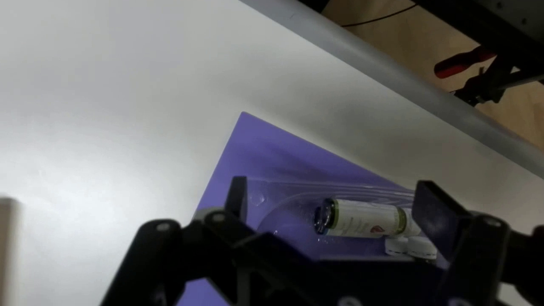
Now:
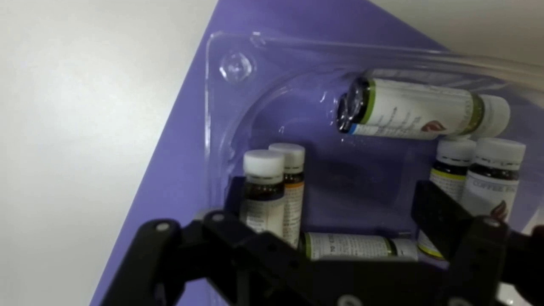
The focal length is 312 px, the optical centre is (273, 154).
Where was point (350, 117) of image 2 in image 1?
[324, 224]
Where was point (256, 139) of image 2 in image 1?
hidden
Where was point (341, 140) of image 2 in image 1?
[318, 239]
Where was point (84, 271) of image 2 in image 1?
out of view
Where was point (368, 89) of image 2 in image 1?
[333, 205]
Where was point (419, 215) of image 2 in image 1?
on the gripper
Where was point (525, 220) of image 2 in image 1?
hidden
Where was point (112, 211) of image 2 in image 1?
out of view
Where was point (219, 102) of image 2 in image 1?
hidden
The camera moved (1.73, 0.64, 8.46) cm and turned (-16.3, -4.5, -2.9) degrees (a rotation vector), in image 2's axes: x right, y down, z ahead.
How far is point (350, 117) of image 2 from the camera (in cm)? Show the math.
Same point in image 1: (324, 224)
Lens distortion: small
Corrected for the turn = (324, 224) rotated by (16.3, 4.5, 2.9) degrees = (347, 138)
Shift in y = 138 − 117 = 21 px
Pixels from centre = 138 − 154 = -16 px
Depth = (focal length × move down − pixels from centre × move ahead) ÷ shift = (312 × 0.64 − (-16) × 8.46) ÷ 21 = (199.68 − (-135.36)) ÷ 21 = 335.04 ÷ 21 = 16.0 cm
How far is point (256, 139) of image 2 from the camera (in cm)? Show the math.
Same point in image 1: hidden, so can't triangulate
Depth by eye ≈ 19.8 cm
